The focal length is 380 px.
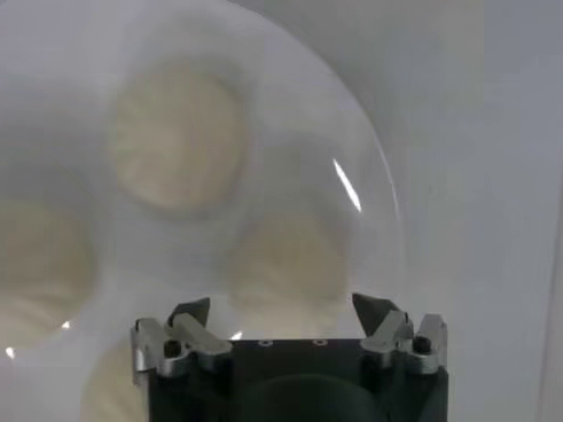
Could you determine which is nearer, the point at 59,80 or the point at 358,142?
the point at 59,80

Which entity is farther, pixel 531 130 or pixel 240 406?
pixel 531 130

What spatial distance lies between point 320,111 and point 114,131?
0.13 m

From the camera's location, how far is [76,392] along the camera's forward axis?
0.21m

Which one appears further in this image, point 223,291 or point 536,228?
point 536,228

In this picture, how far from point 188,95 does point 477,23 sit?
0.24 meters

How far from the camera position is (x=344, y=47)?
0.27m

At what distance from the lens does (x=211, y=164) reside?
0.786 ft

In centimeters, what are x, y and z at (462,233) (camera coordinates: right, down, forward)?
(14.8, 1.8, 31.4)

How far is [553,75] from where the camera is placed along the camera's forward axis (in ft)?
1.12

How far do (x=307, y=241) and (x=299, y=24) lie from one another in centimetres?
14.8

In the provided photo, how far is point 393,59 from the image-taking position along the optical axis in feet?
0.94

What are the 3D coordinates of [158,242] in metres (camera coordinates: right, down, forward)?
(-0.076, 0.020, 0.231)

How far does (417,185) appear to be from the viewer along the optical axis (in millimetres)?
297

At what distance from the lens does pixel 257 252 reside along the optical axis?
251mm

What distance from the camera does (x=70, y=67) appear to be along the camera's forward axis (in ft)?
0.66

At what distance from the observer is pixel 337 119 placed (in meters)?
0.25

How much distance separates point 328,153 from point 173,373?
16.7cm

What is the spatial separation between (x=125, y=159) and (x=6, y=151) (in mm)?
61

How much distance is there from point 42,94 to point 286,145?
14.4cm

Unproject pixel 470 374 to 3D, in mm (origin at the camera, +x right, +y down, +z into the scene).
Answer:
(162, 140, 326)

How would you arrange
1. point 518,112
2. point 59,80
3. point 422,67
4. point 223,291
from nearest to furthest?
point 59,80, point 223,291, point 422,67, point 518,112

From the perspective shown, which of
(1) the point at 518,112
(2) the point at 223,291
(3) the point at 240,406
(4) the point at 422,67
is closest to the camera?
(3) the point at 240,406
